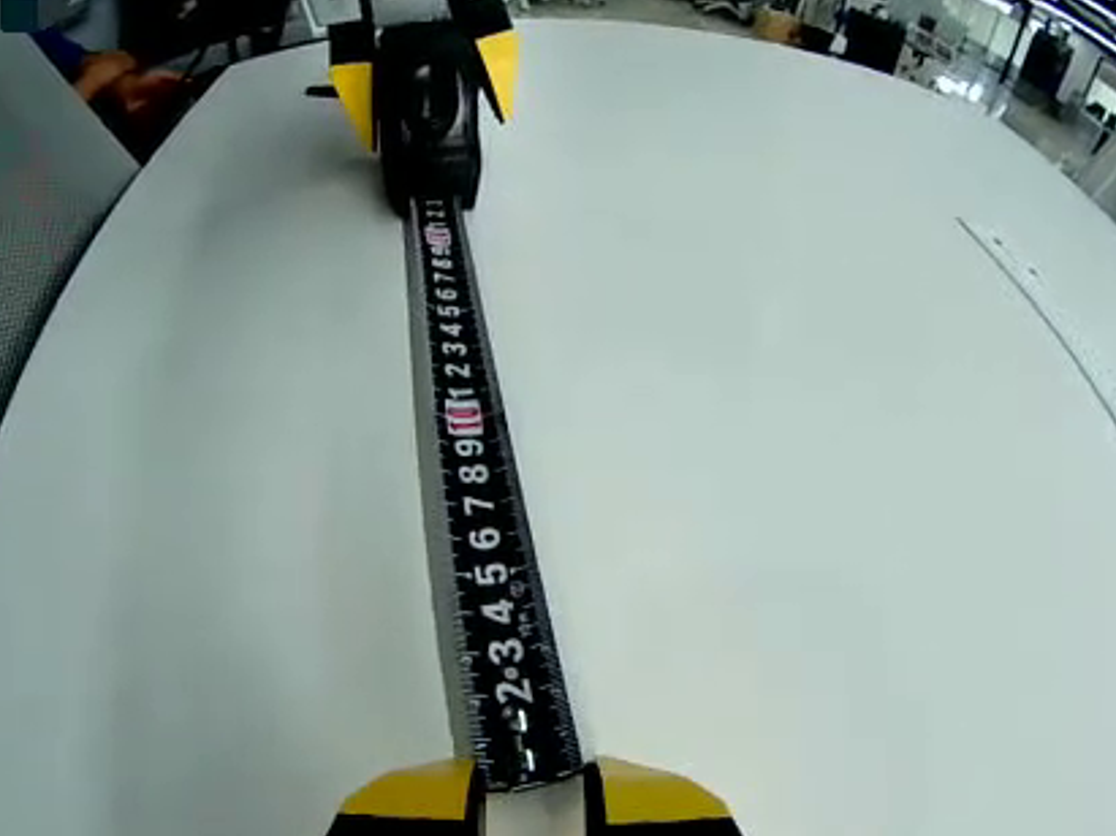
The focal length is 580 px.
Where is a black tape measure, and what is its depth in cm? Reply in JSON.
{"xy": [506, 647], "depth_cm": 12.9}
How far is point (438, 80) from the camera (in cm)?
19.5
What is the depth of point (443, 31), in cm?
19.1
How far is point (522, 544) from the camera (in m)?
0.146
